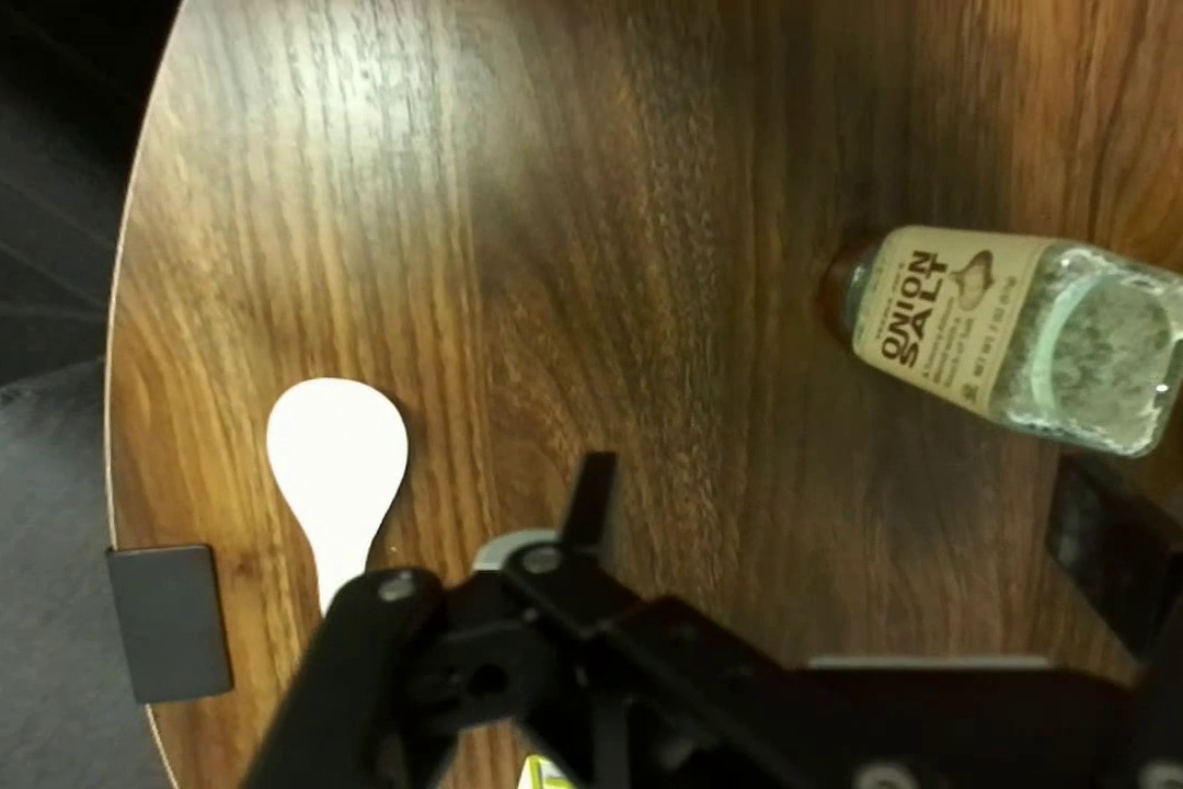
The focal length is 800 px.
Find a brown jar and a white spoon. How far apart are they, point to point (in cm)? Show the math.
Brown jar: at (1017, 341), depth ≈ 17.1 cm
White spoon: at (337, 471), depth ≈ 23.5 cm
Difference in the image plane ≈ 17.5 cm
Depth difference = 23.5 − 17.1 = 6.4 cm
Total distance = √(difference in the image plane² + depth difference²) = √(17.5² + 6.4²) = 18.6 cm
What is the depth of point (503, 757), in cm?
28.1
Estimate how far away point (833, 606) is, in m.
0.300
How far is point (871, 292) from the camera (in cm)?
23.6
